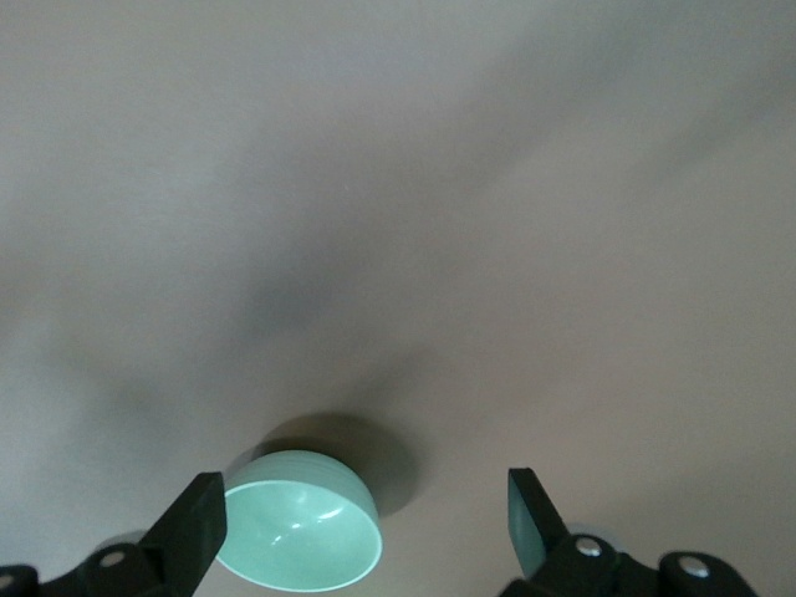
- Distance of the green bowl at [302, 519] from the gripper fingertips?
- 11 inches
